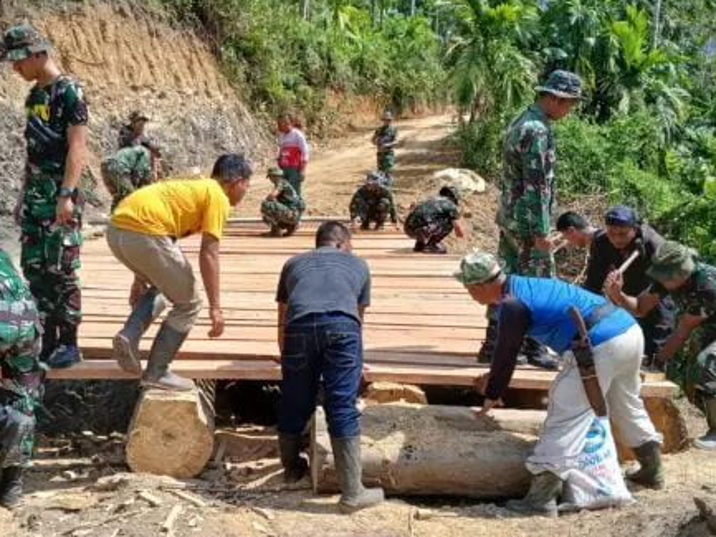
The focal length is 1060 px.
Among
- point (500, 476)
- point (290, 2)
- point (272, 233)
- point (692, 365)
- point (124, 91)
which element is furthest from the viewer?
point (290, 2)

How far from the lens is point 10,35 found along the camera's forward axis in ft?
19.6

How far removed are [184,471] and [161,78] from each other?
16.8 meters

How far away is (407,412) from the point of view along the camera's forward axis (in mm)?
6347

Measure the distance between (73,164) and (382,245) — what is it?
658 centimetres

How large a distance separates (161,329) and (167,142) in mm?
15937

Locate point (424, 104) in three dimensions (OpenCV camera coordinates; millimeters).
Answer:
(2248, -5602, 36736)

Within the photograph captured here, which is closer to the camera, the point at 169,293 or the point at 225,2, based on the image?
the point at 169,293

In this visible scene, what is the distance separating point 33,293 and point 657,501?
3.82 meters

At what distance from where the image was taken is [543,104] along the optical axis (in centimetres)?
686

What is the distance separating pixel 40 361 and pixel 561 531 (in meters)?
3.13

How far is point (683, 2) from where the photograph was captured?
36712mm

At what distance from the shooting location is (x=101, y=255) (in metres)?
10.7

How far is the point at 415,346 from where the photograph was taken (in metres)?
7.56

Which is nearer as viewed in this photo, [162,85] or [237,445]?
[237,445]

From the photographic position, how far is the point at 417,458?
598cm

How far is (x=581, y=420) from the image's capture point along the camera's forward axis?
5826 millimetres

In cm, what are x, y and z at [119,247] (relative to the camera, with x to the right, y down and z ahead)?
(-137, -12, 604)

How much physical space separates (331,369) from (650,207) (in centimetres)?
1205

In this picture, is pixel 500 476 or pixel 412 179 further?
pixel 412 179

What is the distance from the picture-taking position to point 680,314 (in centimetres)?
748

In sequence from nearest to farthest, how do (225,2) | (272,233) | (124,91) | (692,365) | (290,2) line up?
1. (692,365)
2. (272,233)
3. (124,91)
4. (225,2)
5. (290,2)

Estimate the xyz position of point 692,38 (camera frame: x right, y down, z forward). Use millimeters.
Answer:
(11341, -7814, 37111)
